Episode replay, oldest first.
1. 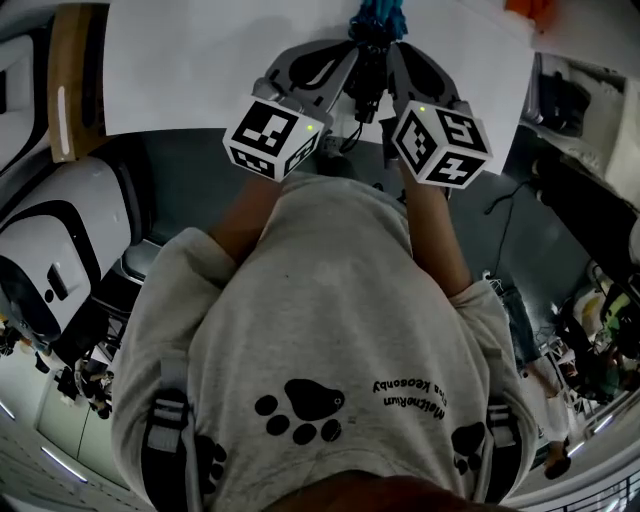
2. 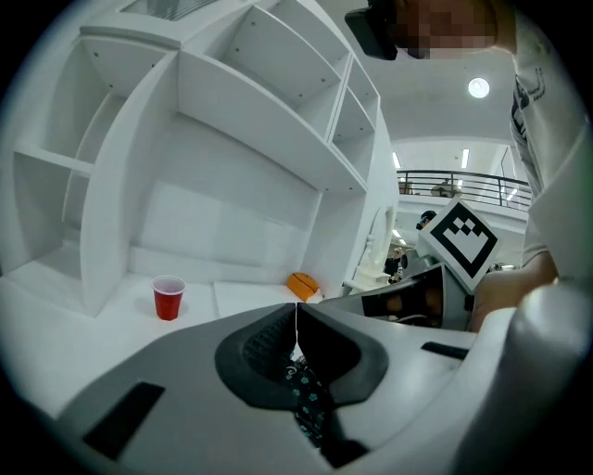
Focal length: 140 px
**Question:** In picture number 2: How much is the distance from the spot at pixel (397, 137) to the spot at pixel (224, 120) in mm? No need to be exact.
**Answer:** 5510

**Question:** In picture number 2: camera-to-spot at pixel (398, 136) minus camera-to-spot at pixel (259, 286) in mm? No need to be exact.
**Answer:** 2802

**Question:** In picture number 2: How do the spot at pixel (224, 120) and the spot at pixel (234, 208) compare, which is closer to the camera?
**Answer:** spot at pixel (224, 120)

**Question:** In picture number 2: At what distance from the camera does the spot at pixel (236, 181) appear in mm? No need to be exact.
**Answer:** 465

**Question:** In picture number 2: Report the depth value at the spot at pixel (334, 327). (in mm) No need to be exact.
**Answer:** 69

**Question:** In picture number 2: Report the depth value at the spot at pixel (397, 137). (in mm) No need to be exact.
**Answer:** 3395

